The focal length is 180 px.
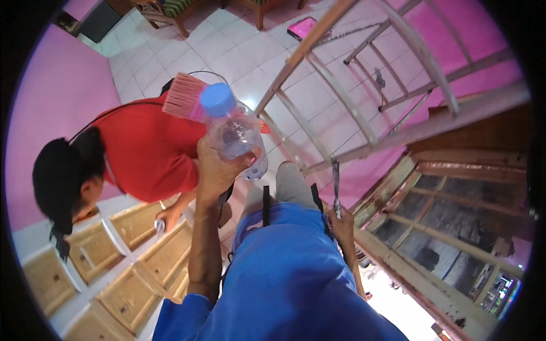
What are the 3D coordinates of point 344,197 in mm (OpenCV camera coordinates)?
(421, 139, 990)

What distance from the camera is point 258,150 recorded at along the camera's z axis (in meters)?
0.232

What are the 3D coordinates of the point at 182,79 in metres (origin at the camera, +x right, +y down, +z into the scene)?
(-0.120, -0.123, 0.180)

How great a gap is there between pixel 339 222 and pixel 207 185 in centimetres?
31.9

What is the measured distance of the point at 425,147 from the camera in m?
0.772

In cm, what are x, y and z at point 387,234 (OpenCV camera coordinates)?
(82.3, 43.6, 102.7)

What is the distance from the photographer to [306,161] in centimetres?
124.0

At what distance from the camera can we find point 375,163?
1.053 metres

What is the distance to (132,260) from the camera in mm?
469

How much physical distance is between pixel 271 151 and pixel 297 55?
0.809m

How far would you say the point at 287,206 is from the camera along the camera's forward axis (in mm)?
527

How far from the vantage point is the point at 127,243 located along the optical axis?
1.651ft

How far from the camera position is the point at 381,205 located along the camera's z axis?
80.4 centimetres

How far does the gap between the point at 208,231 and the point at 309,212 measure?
32.3cm

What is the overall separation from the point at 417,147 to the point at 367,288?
1186mm

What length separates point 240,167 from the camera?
0.220 meters

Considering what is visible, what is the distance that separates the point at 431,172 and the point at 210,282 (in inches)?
55.40

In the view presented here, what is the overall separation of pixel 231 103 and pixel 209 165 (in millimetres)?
112
